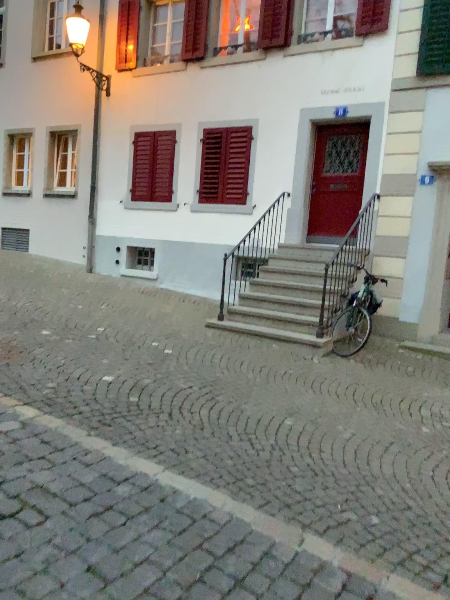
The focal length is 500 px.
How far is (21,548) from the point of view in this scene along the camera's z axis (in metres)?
2.02

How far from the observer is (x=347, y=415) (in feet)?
14.4

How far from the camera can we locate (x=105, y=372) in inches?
180

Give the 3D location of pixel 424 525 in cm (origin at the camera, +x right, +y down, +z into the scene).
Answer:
(112, 130, 278)

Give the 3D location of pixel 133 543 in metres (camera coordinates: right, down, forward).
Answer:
(-0.40, 1.10, 2.18)

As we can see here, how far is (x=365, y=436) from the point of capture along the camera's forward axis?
156 inches

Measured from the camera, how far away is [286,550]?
2.34 metres

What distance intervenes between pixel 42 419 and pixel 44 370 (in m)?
1.09

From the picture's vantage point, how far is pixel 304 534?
252cm

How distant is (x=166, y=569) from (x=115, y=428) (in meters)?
1.48

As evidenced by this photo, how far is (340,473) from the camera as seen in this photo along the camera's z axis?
3.26 m

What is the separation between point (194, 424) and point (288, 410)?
97 centimetres

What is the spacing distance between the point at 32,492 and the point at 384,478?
85.6 inches

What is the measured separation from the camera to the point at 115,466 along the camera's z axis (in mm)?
2877

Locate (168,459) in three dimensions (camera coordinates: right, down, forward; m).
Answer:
(-0.34, 1.03, 3.09)

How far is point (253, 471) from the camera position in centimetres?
312
